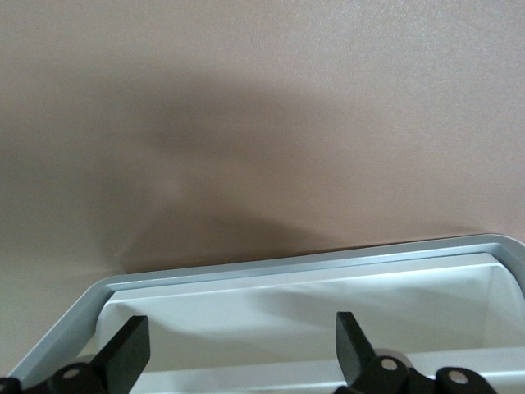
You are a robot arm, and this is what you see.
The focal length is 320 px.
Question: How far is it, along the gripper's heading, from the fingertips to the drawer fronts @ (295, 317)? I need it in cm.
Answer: 4.4

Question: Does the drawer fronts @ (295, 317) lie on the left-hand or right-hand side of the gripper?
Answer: right

